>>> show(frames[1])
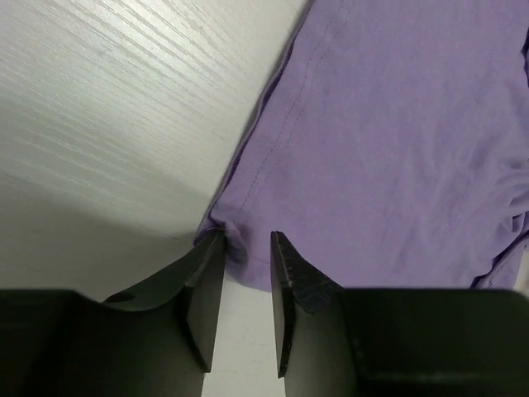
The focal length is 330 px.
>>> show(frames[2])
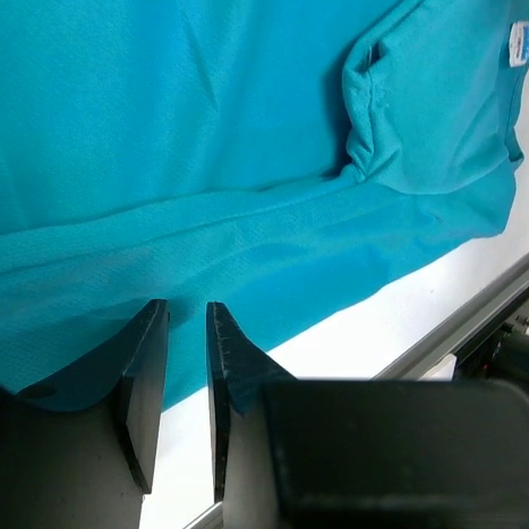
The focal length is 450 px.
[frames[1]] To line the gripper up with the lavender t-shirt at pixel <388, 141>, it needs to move 3.4 inches right.
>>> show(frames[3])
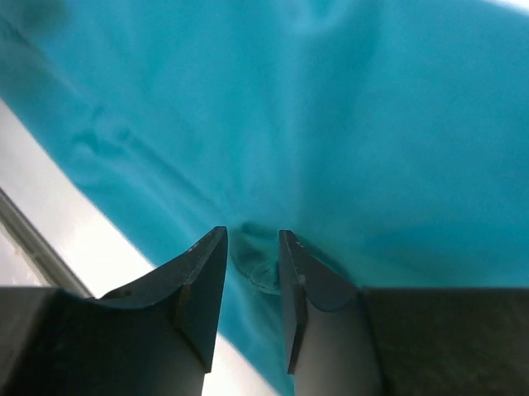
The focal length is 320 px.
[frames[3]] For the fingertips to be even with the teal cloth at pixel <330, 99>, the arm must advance 2.1 inches.
